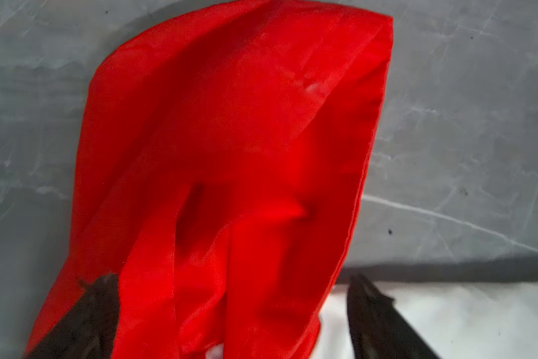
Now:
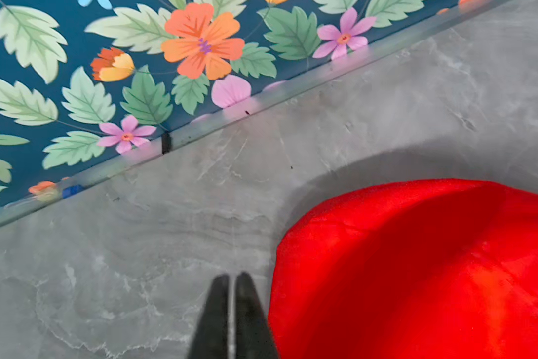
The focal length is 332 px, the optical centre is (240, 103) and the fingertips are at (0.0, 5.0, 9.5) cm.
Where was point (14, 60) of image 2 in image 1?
out of view
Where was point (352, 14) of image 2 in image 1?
out of view
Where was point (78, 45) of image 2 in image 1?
out of view
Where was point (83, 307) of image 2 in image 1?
out of view
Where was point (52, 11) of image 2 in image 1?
out of view
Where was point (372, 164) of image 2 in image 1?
[187, 3]
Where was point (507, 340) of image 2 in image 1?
[270, 105]
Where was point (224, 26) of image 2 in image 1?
out of view
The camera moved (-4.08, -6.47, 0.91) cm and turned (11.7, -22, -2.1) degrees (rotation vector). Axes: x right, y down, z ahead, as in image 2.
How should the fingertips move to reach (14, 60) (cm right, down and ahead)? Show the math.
In image 1: out of view, so can't triangulate
Estimated depth ~ 26.6 cm
Right of the camera ~ -18.1 cm
Down from the camera ~ -3.2 cm
From the fingertips = (right, down, depth) - fingertips = (-18.1, -3.2, 26.6) - (0.0, 5.0, 9.5) = (-18.1, -8.2, 17.1) cm
Between the fingers? no
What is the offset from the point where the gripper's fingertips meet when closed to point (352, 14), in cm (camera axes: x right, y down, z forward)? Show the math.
In image 1: out of view, so can't triangulate
Estimated depth ~ 30.8 cm
Right of the camera ~ 10.4 cm
Down from the camera ~ -7.7 cm
From the fingertips = (right, down, depth) - fingertips = (10.4, -7.7, 30.8) - (0.0, 5.0, 9.5) = (10.4, -12.7, 21.3) cm
Between the fingers? no
